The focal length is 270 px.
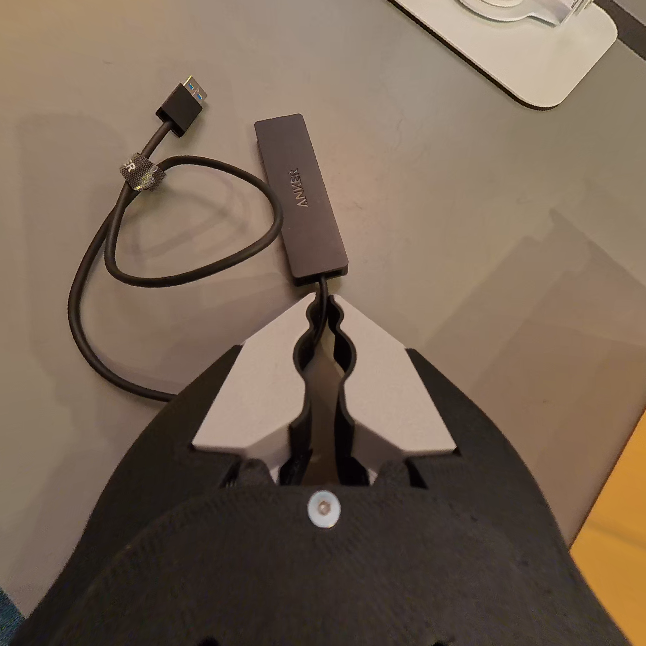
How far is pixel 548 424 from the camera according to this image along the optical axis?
0.15m

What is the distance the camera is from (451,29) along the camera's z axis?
0.726 feet

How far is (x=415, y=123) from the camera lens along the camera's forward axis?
197mm

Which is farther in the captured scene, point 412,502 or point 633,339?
point 633,339

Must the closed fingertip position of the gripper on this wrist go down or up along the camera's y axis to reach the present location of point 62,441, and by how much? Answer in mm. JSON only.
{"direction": "down", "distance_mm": 68}

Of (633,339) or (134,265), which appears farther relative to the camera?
(633,339)

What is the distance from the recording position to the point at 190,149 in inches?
6.54

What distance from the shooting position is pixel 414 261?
16.9 cm

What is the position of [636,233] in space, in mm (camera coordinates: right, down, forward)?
(230, -66, 199)

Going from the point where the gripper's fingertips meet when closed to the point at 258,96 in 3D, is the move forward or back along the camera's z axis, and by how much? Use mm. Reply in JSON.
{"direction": "forward", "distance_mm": 31}

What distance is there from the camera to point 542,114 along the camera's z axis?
0.711 feet

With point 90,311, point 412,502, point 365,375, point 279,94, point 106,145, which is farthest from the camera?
point 279,94

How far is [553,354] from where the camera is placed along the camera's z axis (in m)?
0.17

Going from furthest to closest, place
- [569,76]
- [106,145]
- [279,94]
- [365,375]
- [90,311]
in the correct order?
[569,76]
[279,94]
[106,145]
[90,311]
[365,375]

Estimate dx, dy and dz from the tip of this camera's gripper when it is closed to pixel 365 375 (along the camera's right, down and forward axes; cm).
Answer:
(1.3, 3.1, -6.9)

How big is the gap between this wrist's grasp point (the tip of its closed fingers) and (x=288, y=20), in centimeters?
22.1

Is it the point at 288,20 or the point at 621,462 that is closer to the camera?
the point at 621,462

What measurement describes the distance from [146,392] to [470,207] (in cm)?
22.2

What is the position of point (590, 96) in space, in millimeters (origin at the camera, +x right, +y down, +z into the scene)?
(227, -192, 230)

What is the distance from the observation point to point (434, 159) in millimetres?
191

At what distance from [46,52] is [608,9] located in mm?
481

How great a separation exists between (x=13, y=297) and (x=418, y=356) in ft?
0.62

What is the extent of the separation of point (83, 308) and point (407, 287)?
0.17m

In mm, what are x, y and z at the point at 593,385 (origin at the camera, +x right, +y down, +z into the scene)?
(164, 38, 164)

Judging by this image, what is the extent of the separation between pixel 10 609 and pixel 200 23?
353 millimetres

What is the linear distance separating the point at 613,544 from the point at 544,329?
10.8 cm

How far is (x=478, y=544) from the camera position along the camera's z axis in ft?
0.15
